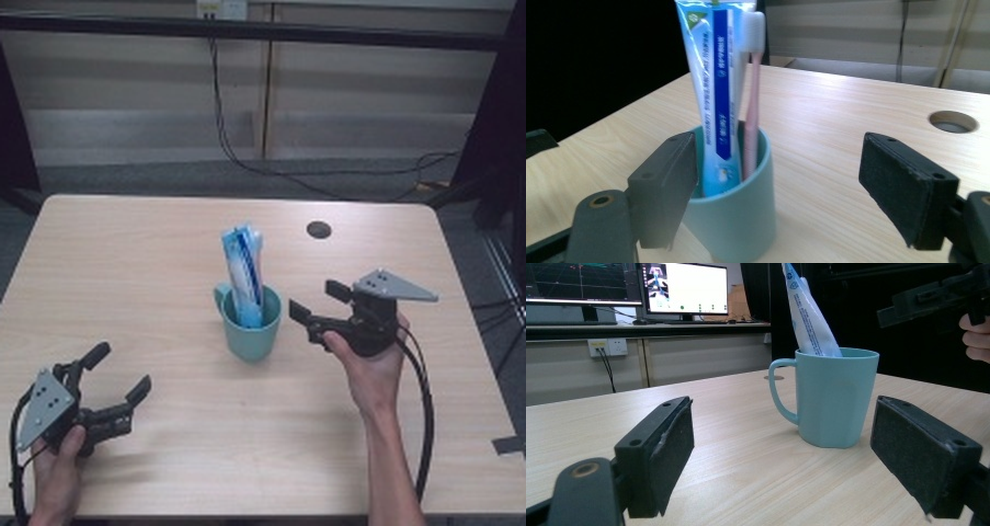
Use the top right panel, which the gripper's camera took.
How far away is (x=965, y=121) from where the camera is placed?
294 mm

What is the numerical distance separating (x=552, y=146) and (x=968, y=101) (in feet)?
1.71

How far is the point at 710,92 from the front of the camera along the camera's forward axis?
0.527 ft

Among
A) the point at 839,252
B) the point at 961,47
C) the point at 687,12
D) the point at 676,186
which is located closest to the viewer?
the point at 676,186

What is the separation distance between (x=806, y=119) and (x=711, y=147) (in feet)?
0.72

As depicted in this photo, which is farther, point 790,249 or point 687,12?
point 790,249

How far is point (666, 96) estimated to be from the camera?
1.700 feet

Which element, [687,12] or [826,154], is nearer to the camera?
[687,12]

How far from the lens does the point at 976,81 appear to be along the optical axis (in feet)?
4.25

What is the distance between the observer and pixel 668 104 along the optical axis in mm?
483

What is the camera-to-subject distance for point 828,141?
31.1 centimetres

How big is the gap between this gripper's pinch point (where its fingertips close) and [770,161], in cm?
6.0

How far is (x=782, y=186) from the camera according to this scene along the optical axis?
266mm

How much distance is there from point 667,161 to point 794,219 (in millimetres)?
185

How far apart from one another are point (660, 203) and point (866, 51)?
149.2 cm

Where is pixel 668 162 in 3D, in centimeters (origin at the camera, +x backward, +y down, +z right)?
(-7.5, 1.0, -2.8)

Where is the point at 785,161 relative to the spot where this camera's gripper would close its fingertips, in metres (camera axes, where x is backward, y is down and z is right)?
(-0.184, 0.031, 0.025)

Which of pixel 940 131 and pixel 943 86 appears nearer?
pixel 940 131

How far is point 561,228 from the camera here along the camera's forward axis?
0.27 meters

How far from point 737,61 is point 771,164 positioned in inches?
3.00

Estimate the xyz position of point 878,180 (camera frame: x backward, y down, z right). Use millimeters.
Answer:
(-87, 18, 44)

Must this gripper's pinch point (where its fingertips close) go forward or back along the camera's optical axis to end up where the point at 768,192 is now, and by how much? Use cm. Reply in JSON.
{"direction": "forward", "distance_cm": 6.3}

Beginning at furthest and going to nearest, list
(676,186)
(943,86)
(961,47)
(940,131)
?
(943,86) → (961,47) → (940,131) → (676,186)

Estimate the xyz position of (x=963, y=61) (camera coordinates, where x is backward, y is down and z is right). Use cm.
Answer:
(-111.8, -33.3, 97.4)

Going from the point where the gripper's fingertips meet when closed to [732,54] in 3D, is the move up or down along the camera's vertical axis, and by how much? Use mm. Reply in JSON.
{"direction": "up", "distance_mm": 57}

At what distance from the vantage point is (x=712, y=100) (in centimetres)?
16.1

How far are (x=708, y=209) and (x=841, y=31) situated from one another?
1445mm
